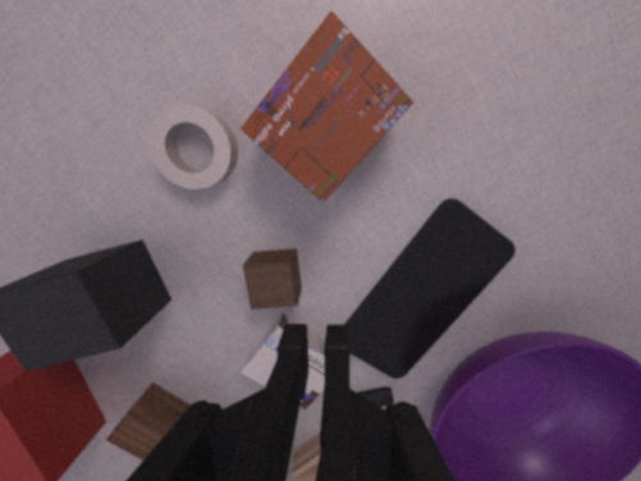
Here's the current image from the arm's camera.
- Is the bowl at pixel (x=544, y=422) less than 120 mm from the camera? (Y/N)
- N
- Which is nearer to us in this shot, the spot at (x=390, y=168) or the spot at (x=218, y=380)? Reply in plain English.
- The nearer one is the spot at (x=390, y=168).
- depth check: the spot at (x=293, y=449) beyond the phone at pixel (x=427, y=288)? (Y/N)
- Y
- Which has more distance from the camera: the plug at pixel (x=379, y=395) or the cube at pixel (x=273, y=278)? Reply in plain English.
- The farther one is the plug.
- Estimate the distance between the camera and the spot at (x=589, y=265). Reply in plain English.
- 259 mm, roughly.
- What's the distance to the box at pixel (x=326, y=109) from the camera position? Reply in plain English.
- It's roughly 181 mm from the lens.
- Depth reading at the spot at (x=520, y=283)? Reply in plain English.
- It's about 266 mm away.
